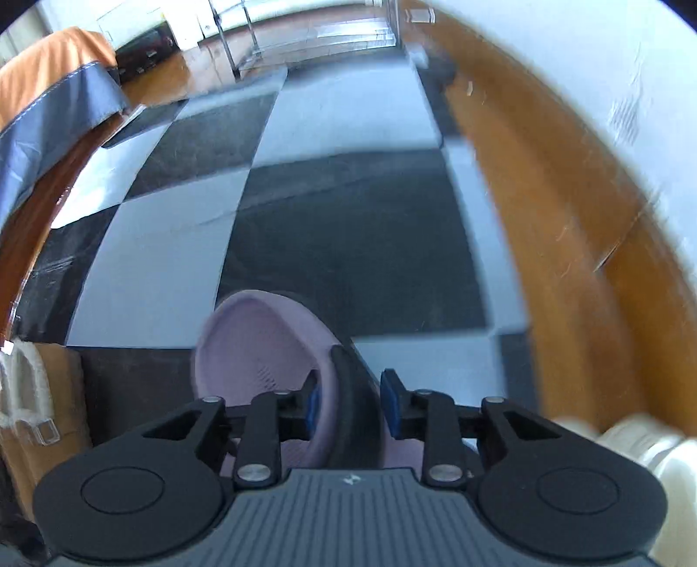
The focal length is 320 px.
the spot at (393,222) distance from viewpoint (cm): 40.9
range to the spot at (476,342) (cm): 32.5
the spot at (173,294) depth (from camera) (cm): 41.3
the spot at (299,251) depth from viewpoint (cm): 40.8
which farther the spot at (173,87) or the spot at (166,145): spot at (173,87)
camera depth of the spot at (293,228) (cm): 42.8
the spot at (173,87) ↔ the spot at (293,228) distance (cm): 98.2
